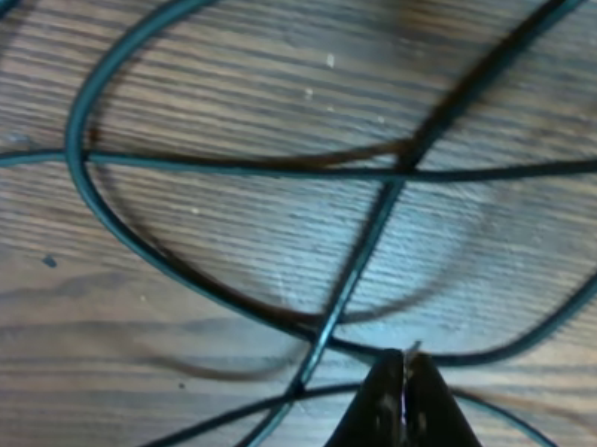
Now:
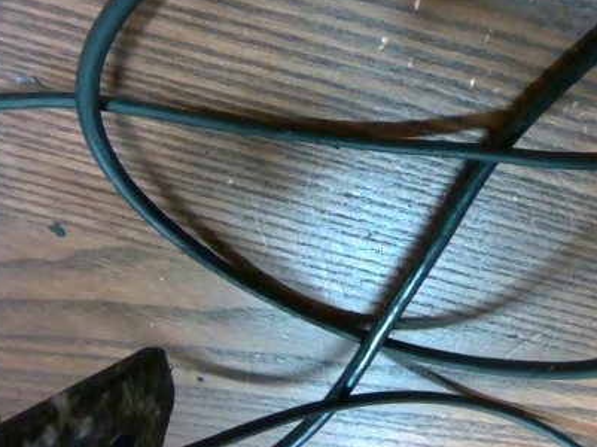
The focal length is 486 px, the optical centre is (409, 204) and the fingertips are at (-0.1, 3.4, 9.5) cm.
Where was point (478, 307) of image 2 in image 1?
[410, 302]
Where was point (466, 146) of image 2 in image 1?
[383, 170]
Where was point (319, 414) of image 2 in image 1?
[280, 407]
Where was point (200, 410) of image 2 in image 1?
[184, 414]
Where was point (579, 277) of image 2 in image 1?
[490, 271]
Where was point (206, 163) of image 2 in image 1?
[173, 197]
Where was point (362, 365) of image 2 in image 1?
[314, 361]
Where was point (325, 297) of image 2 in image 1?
[283, 303]
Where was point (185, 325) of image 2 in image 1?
[165, 338]
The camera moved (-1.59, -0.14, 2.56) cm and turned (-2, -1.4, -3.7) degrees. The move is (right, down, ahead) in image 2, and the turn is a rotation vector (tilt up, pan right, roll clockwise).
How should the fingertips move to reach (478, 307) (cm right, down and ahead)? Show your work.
In image 1: (410, 302)
Lens distortion: small
With the camera's turn undone = (410, 302) rotated by (2, 1.4, 3.7) degrees = (416, 285)
Shift in x = 416 - 478 = -62 px
Pixels from centre = 416 - 409 = 7 px
Depth = (focal length · move right - pixels from centre · move ahead) / shift = (486 · (-1.59) - 7 · 2.56) / (-62) = (-772.74 - 17.92) / (-62) = -790.66 / (-62) = 12.8 cm
Right of the camera = (x - centre x) · depth / focal length = (478 - 409) · 12.8 / 486 = 1.8 cm
Down from the camera = (y - centre y) · depth / focal length = (307 - 204) · 12.8 / 486 = 2.7 cm
Offset = (right, down, depth) - fingertips = (1.8, 2.7, 12.8) - (-0.1, 3.4, 9.5) = (1.9, -0.7, 3.3) cm
Between the fingers? no
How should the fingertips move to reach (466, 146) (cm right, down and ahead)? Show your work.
In image 1: (383, 170)
Lens distortion: small
With the camera's turn undone = (383, 170) rotated by (2, 1.4, 3.7) degrees = (398, 152)
Shift in x = 398 - 466 = -68 px
Pixels from centre = 398 - 409 = -11 px
Depth = (focal length · move right - pixels from centre · move ahead) / shift = (486 · (-1.59) - (-11) · 2.56) / (-68) = (-772.74 - (-28.16)) / (-68) = -744.58 / (-68) = 10.9 cm
Right of the camera = (x - centre x) · depth / focal length = (466 - 409) · 10.9 / 486 = 1.3 cm
Down from the camera = (y - centre y) · depth / focal length = (146 - 204) · 10.9 / 486 = -1.3 cm
Offset = (right, down, depth) - fingertips = (1.3, -1.3, 10.9) - (-0.1, 3.4, 9.5) = (1.4, -4.7, 1.4) cm
Between the fingers? no
